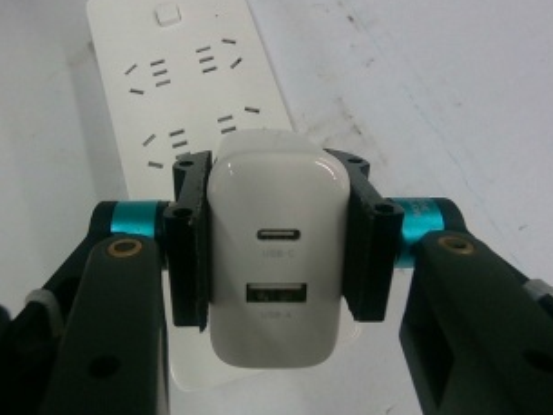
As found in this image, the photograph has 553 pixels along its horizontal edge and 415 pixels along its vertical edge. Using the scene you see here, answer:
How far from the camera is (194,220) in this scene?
8.0 centimetres

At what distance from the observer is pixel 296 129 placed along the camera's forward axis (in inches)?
8.96

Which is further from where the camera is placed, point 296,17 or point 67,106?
point 296,17

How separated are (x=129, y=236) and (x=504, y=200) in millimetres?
212

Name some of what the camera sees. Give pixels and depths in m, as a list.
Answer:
- white USB charger (278, 256): 0.096 m
- white power strip (185, 75): 0.201 m

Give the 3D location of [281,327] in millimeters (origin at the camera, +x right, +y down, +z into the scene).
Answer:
(1, 31, 101)

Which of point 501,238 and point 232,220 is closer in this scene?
point 232,220

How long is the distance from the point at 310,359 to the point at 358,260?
1.27 inches

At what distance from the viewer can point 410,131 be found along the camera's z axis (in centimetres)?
23.2

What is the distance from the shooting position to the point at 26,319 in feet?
0.197

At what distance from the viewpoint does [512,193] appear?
226 mm

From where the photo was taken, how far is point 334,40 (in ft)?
0.802

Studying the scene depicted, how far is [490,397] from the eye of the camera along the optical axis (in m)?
0.053

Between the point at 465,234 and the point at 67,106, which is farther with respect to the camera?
the point at 67,106

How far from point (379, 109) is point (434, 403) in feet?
0.622

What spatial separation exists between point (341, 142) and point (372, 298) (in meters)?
0.148

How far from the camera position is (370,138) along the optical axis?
0.752 ft

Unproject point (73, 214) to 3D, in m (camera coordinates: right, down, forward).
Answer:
(-0.113, 0.004, 0.208)
